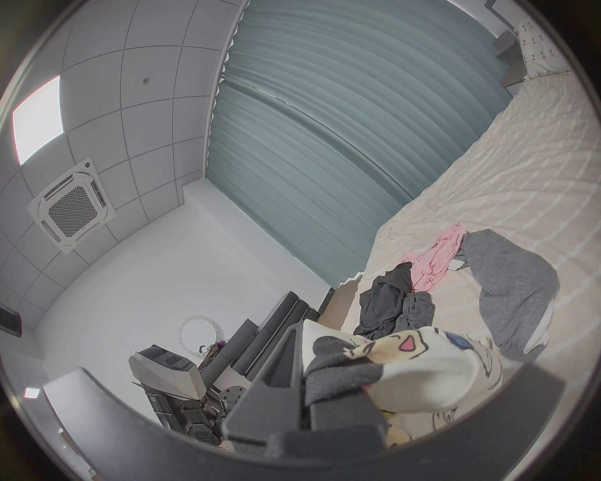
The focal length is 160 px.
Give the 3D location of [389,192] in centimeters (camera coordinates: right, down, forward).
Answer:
(78.6, -42.2, 127.7)

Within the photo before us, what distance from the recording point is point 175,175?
1.952m

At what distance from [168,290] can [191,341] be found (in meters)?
0.725

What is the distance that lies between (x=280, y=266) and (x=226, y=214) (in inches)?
44.47

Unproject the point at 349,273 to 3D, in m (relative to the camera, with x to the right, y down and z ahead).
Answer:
(0.657, 0.438, 2.080)

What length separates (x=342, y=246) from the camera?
1.906 metres

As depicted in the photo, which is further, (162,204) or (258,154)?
(162,204)

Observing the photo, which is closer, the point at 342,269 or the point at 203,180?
the point at 342,269

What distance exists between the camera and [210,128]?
1851mm

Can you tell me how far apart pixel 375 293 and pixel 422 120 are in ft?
4.230

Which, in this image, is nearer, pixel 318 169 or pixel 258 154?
pixel 318 169

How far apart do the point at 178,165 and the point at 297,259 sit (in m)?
2.269

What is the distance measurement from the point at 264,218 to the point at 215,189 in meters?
1.064

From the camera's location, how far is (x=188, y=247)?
2159 mm

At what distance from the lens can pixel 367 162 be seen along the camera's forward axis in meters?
1.234

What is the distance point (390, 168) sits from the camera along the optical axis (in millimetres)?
1166

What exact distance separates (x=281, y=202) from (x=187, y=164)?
1.626 m

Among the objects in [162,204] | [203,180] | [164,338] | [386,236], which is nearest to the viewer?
[386,236]

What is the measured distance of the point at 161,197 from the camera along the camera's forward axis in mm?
1964

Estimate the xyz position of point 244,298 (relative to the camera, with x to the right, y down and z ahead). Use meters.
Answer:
(-0.774, 0.814, 2.149)

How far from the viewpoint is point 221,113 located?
5.333 ft

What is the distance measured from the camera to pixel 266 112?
4.546 feet

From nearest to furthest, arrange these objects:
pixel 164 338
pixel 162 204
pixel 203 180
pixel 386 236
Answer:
pixel 386 236 < pixel 164 338 < pixel 162 204 < pixel 203 180
